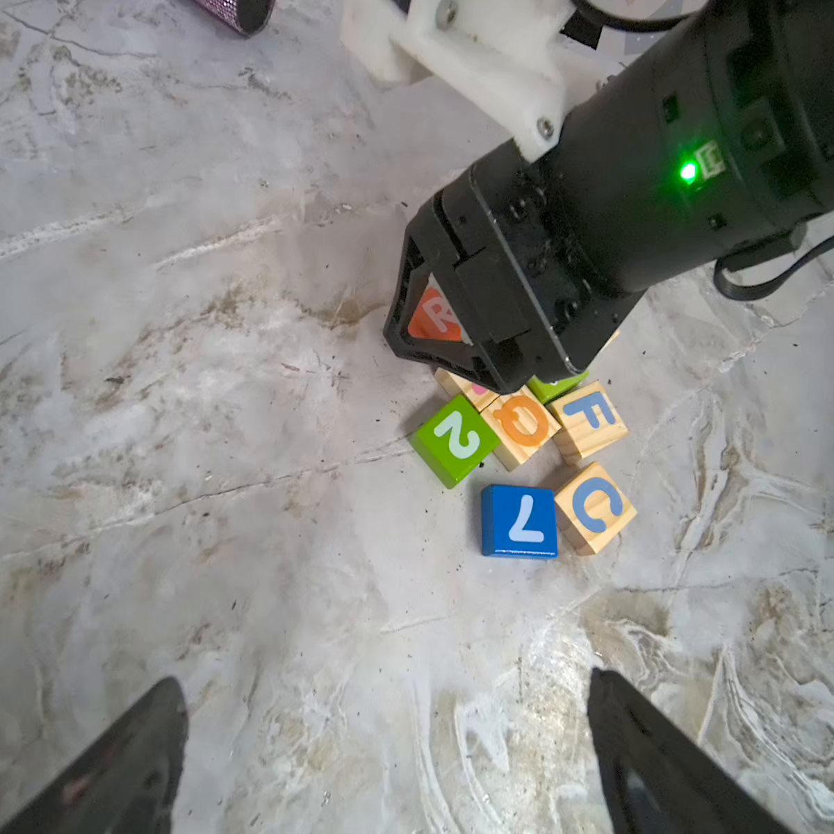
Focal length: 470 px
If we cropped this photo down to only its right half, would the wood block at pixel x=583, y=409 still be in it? yes
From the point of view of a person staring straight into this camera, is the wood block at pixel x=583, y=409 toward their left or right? left
